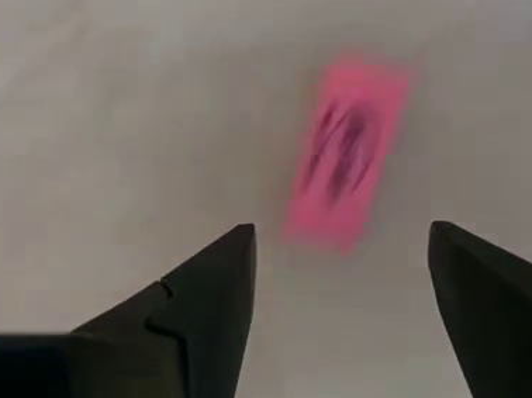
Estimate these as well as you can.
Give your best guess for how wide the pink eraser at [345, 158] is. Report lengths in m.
around 0.022 m
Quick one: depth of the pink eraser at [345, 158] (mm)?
around 126 mm
